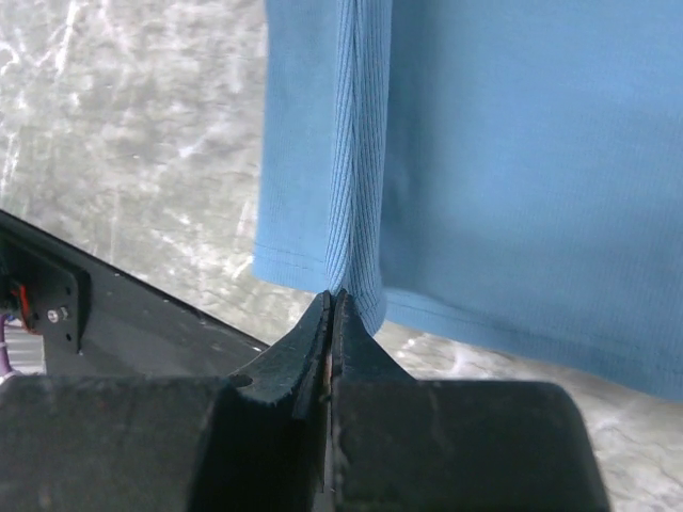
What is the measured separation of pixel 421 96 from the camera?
173 millimetres

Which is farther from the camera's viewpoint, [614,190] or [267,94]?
[267,94]

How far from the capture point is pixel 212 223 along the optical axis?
239 millimetres

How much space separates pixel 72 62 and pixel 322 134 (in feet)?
0.609

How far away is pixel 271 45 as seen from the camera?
198 millimetres

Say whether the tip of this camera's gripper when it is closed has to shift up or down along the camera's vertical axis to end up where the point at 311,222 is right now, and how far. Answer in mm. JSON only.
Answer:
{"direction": "up", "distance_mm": 34}

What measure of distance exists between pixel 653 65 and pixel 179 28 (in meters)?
0.215

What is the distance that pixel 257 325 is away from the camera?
0.242 m

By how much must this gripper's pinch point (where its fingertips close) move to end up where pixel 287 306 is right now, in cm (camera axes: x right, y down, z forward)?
(-2.9, 1.0, 8.0)

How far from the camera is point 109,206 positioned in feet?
0.904

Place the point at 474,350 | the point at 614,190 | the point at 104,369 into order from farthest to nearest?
1. the point at 104,369
2. the point at 474,350
3. the point at 614,190

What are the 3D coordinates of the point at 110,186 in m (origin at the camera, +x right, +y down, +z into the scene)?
(-0.156, -0.044, 0.270)

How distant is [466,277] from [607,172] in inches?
2.62

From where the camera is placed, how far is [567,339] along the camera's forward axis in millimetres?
170

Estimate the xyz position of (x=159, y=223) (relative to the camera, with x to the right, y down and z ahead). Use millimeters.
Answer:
(-118, -19, 258)

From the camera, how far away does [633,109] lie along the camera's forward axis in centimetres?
14.4

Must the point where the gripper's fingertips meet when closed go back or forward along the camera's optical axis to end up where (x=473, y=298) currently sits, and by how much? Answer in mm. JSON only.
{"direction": "forward", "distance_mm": 34}

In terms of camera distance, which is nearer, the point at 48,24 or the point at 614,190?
the point at 614,190

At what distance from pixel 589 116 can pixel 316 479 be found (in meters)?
0.149

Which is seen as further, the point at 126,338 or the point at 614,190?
the point at 126,338

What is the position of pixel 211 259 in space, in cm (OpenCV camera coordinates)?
(-8.1, 0.3, 24.6)

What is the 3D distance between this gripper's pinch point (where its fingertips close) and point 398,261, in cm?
5.3

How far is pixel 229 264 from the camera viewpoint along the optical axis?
241mm

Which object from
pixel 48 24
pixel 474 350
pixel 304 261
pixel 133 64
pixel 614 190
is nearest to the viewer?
pixel 614 190

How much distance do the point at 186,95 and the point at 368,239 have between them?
5.73 inches

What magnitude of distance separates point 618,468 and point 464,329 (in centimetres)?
8.4

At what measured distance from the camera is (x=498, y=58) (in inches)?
6.22
